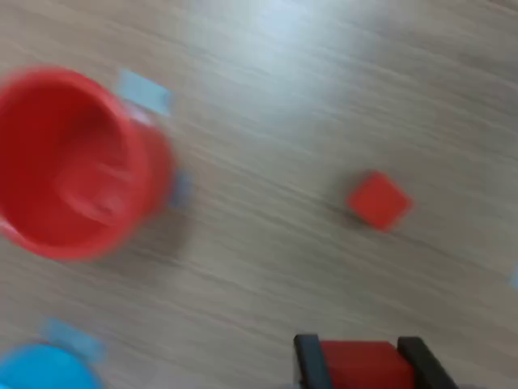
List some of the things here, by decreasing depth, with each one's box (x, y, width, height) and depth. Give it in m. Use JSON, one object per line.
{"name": "blue tape piece", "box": [43, 318, 63, 44], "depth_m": 0.347}
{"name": "red cup", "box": [0, 68, 175, 193], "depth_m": 0.322}
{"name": "blue tape piece", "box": [169, 169, 21, 39], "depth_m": 0.321}
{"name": "blue tape piece", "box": [116, 70, 56, 47], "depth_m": 0.318}

